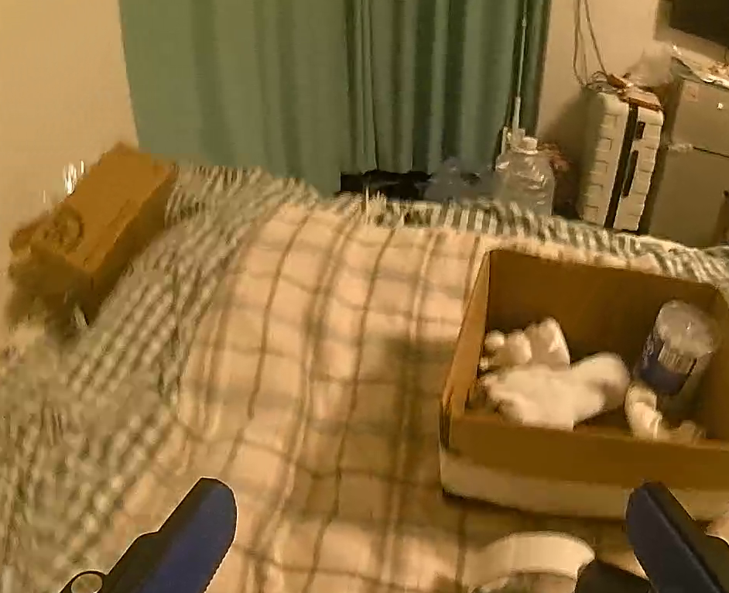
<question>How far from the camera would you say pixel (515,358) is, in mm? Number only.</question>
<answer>382</answer>
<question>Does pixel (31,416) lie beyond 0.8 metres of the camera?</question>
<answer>no</answer>
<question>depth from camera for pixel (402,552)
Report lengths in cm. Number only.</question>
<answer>29</answer>
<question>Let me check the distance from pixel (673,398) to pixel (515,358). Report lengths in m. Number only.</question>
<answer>0.14</answer>
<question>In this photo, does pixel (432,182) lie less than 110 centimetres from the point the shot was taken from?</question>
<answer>no</answer>
